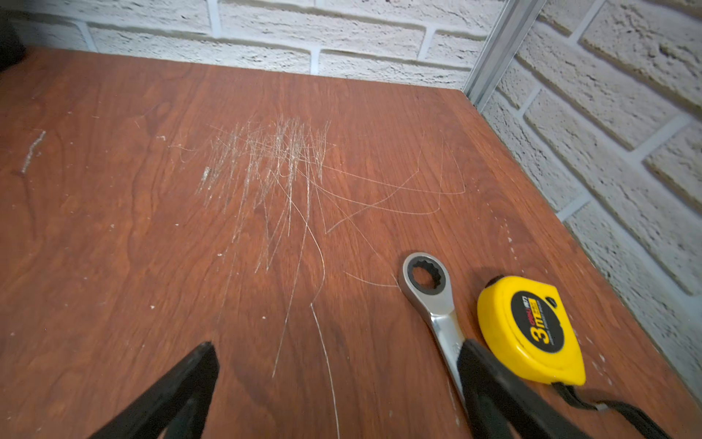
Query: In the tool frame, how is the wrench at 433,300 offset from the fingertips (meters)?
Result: right by 0.063m, down by 0.034m and forward by 0.063m
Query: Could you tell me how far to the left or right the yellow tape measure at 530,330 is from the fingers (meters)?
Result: right by 0.119m
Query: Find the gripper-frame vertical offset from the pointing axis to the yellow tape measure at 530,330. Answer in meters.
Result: down by 0.041m
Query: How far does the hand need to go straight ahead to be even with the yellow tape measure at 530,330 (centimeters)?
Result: approximately 4.6cm
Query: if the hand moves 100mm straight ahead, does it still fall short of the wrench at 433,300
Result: no
